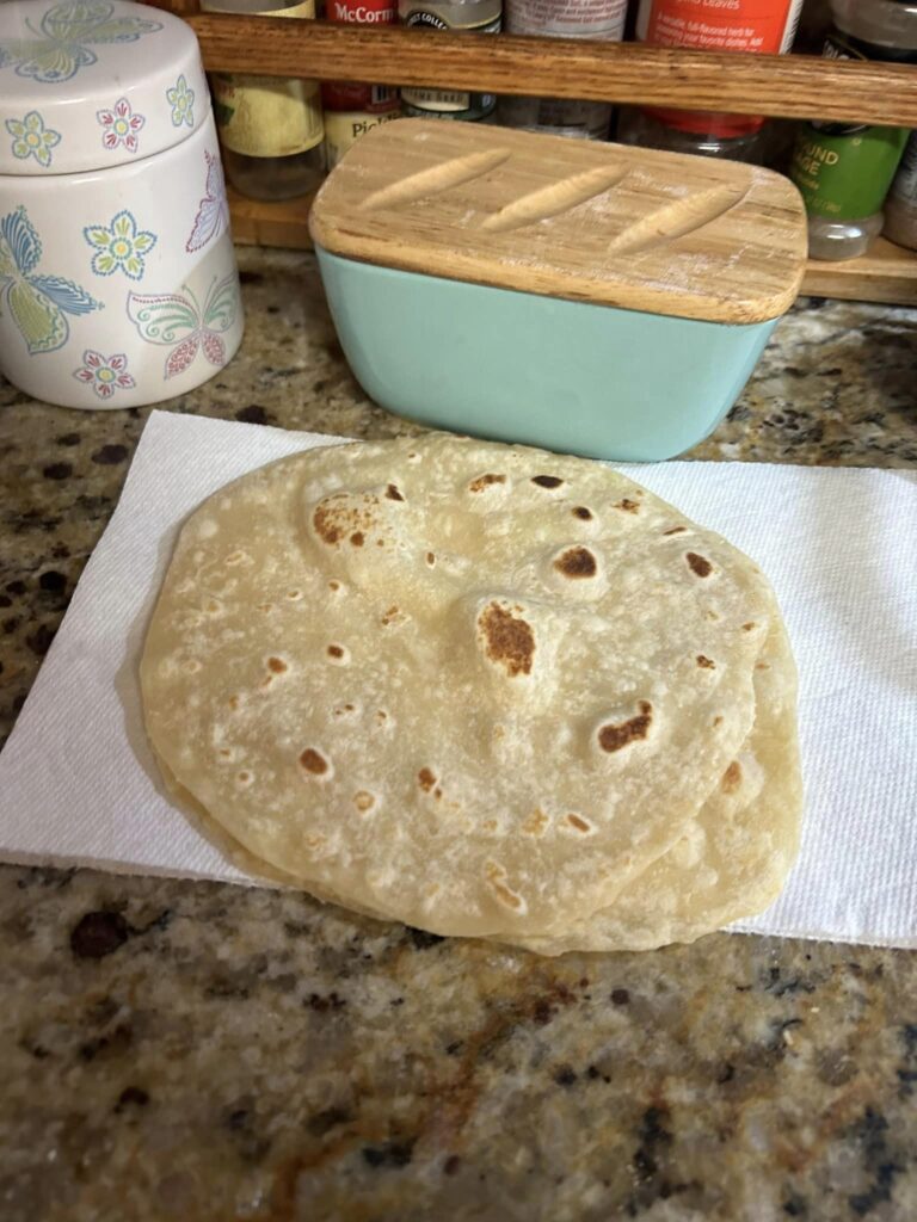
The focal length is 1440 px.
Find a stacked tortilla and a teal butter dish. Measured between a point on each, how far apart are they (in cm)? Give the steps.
Stacked tortilla: pixel (482, 693), depth: about 44.2 cm
Teal butter dish: pixel (555, 285), depth: about 46.8 cm
Offset in the image plane: about 13.3 cm
Depth offset = 46.8 - 44.2 = 2.6 cm
Straight-line distance = sqrt(offset in the image plane^2 + depth offset^2) = sqrt(13.3^2 + 2.6^2) = 13.6 cm
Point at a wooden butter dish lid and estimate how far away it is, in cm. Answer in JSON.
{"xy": [566, 217], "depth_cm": 48.5}
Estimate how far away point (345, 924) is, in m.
0.430
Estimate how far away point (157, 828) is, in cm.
43.7
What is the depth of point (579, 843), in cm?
41.4
